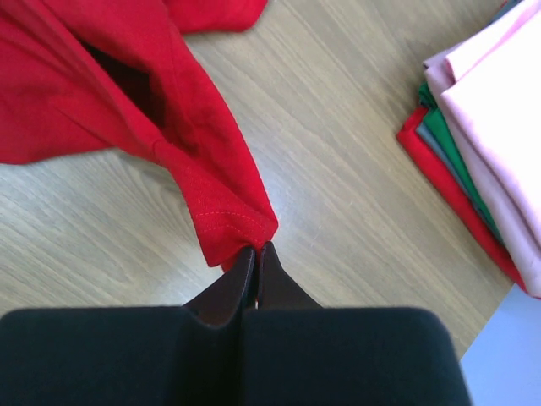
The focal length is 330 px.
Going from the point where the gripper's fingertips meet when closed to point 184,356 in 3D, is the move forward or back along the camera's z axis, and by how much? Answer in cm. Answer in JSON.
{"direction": "back", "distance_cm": 10.9}

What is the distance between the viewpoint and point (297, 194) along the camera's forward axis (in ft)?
1.021

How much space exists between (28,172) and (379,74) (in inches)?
12.46

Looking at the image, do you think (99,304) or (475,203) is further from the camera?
(475,203)

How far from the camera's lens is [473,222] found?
0.356 meters

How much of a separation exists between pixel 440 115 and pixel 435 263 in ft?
0.538

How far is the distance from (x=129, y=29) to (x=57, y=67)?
0.067m

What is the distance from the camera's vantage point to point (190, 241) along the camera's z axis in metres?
0.286

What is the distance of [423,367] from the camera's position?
0.098 feet

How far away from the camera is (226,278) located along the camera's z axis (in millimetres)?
101

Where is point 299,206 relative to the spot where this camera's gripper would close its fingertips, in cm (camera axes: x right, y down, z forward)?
(3.1, -1.8, 16.4)

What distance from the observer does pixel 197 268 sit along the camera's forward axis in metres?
0.289

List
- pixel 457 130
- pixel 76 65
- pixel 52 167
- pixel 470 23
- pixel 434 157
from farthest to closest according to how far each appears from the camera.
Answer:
1. pixel 470 23
2. pixel 434 157
3. pixel 457 130
4. pixel 52 167
5. pixel 76 65

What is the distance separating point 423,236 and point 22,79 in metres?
0.374

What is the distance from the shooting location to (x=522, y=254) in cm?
31.3

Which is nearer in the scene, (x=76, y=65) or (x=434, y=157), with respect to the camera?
(x=76, y=65)

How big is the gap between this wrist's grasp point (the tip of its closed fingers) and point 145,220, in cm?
15.9

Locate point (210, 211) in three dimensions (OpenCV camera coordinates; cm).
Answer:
(-2.7, 0.3, 14.4)

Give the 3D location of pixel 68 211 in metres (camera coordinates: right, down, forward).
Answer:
(-0.160, 0.006, 0.256)

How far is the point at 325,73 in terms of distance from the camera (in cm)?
30.9

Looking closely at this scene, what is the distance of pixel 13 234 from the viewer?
247 mm

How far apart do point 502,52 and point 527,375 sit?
1.097 ft

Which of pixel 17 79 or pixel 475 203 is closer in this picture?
pixel 17 79

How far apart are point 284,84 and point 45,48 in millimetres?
179

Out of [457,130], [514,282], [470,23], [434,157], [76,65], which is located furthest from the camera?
[514,282]

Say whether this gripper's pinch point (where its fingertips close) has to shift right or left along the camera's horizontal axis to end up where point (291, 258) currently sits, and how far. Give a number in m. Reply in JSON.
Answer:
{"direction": "right", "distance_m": 0.023}

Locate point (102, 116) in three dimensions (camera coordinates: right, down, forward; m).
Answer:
(-0.118, -0.061, 0.228)
